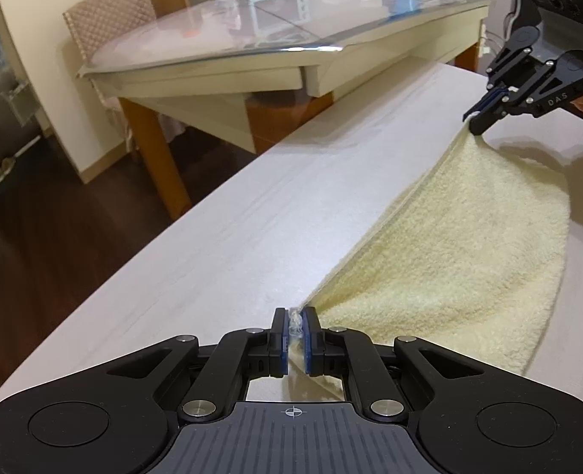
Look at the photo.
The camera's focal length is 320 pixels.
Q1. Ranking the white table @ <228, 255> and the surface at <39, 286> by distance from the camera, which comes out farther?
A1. The surface at <39, 286> sits farther back.

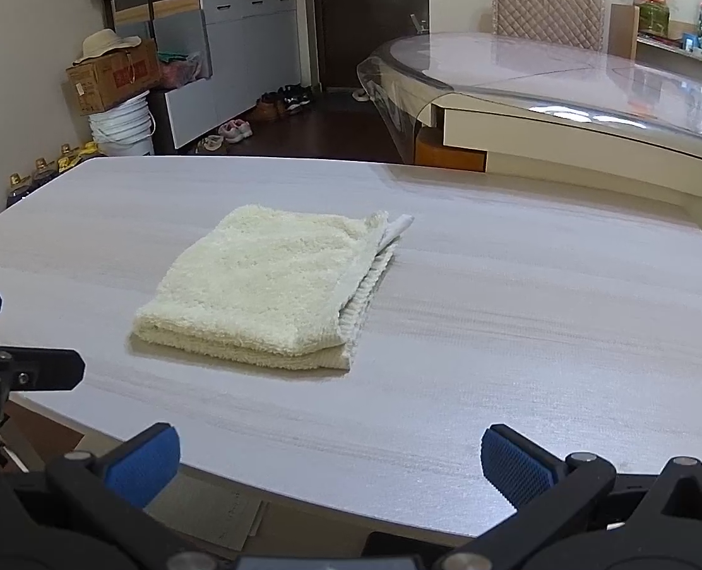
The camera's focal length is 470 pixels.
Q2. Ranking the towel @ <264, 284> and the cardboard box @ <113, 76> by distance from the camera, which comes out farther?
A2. The cardboard box sits farther back.

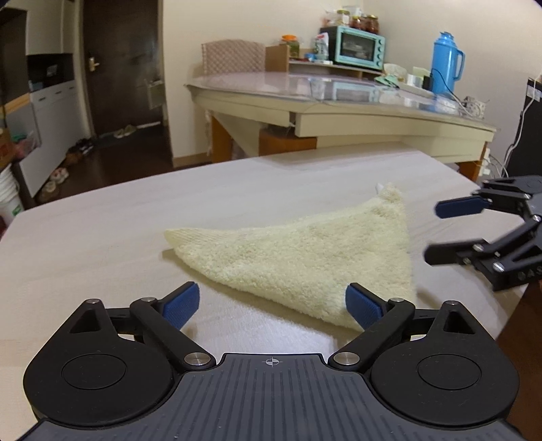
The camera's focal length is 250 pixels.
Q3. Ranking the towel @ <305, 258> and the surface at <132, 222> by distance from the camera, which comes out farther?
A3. The surface at <132, 222> sits farther back.

